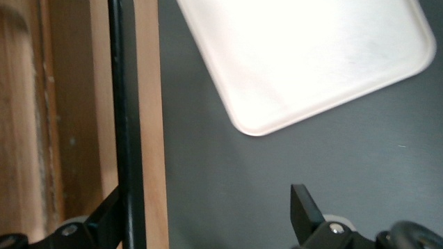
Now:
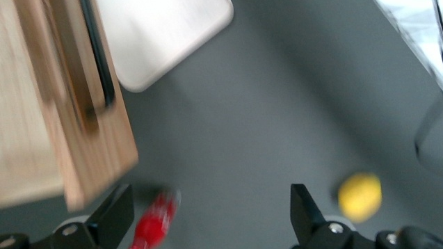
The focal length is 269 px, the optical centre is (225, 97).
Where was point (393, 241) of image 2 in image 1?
on the gripper
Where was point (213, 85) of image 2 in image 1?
[361, 156]
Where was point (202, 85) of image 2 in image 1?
[346, 152]
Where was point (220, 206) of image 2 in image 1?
out of view
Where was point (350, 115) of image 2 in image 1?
out of view
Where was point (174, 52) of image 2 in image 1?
[319, 96]
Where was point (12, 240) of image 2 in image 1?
on the gripper
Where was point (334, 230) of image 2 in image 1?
on the gripper
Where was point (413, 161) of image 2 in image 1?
out of view
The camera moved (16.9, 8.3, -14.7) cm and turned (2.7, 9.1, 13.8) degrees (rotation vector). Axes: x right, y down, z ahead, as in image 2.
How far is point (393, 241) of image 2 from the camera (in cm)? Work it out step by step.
Match in image 1: it moves with the camera, so can't triangulate
Estimated depth ≈ 8.8 cm
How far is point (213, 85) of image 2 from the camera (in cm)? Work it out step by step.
Match in image 1: (361, 156)
Lens distortion: small
Without the rotation = (361, 156) rotated by (-2.7, -9.1, -13.8) degrees = (323, 138)
Shift in x = 323 − 213 = 110 px
Pixels from centre = 323 − 225 = 98 px
Depth = (focal length × move right − pixels from centre × move ahead) / shift = (269 × 16.9 − 98 × (-14.7)) / 110 = (4546.1 − (-1440.6)) / 110 = 5986.7 / 110 = 54.4 cm
